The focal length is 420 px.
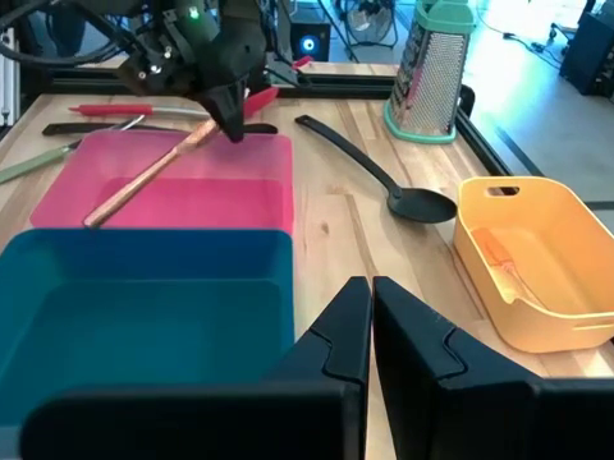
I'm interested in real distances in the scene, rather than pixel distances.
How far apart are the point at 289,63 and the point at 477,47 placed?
3528mm

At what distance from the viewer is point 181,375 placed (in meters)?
0.367

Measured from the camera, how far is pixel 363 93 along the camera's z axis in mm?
795

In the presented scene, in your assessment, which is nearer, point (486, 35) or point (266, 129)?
point (266, 129)

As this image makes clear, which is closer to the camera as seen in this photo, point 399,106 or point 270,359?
point 270,359

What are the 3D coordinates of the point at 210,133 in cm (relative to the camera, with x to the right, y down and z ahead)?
(-10.4, -10.5, 45.9)

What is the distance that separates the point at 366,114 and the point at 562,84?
10.267ft

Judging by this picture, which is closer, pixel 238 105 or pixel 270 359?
pixel 270 359

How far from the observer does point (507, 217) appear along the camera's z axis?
0.529 metres

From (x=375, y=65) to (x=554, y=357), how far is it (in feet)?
2.342

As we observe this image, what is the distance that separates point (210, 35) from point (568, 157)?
2.489 meters

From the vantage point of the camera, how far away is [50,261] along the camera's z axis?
0.408 meters

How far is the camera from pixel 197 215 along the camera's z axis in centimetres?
52.6

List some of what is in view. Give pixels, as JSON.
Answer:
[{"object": "slim tan utensil", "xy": [142, 180]}]

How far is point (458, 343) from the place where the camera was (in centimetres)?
6.8

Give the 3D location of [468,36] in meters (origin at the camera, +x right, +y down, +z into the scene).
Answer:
(0.238, -0.285, 0.592)

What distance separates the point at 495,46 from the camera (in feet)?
12.169

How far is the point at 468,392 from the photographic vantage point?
0.052m
